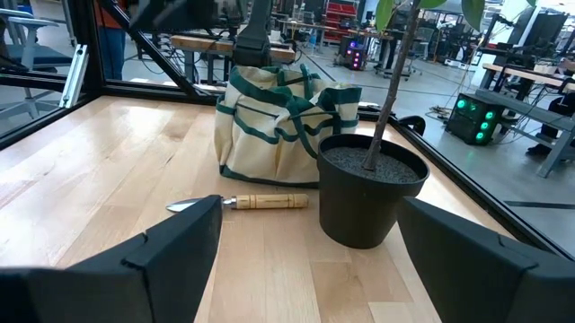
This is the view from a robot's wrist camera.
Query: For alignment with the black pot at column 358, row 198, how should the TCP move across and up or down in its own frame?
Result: It's 5.9cm to the right and 8.0cm down.
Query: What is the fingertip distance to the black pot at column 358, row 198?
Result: About 18.7cm from the black pot at column 358, row 198.
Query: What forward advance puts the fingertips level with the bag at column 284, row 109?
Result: The bag at column 284, row 109 is 25.6cm ahead.
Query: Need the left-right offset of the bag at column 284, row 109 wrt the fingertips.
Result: Should be 1.4cm to the left.
